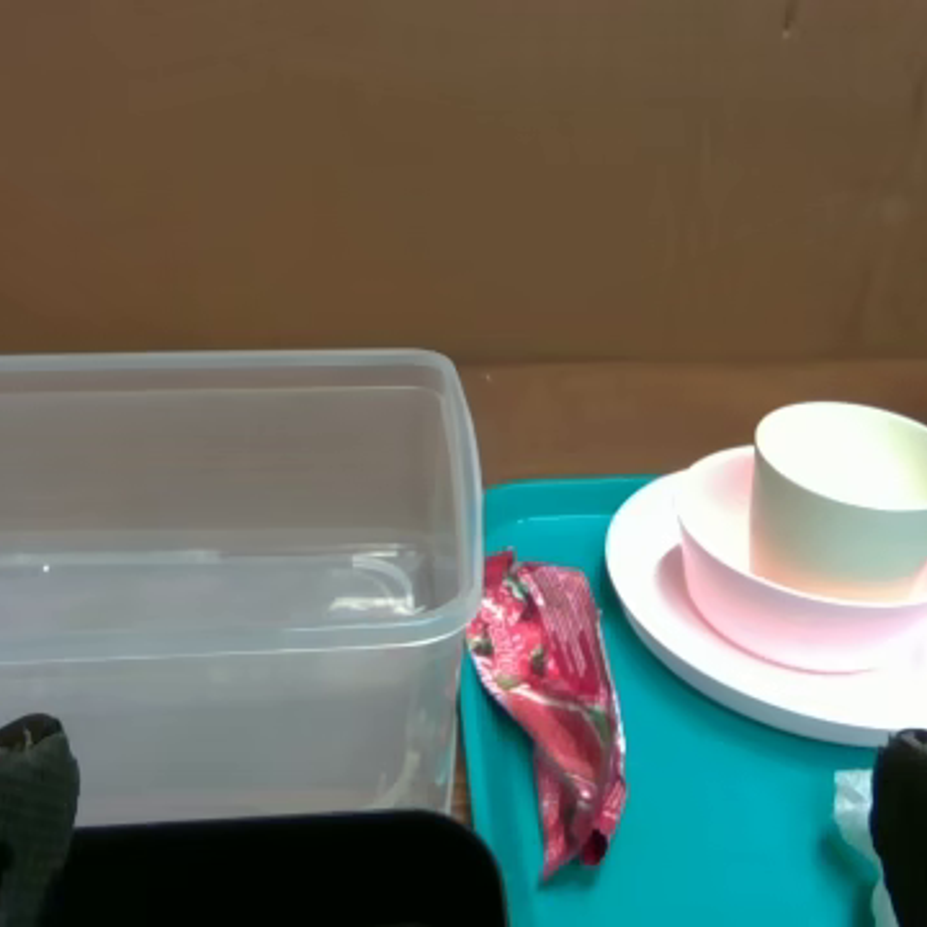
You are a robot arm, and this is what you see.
With x increasing rightward, is the step dx from the pink bowl at <817, 632> to the image centre positive?
A: no
B: yes
=> A
Should the operator aim the camera further right or left to frame the pink bowl at <817, 632> in the middle?
A: left
B: right
=> B
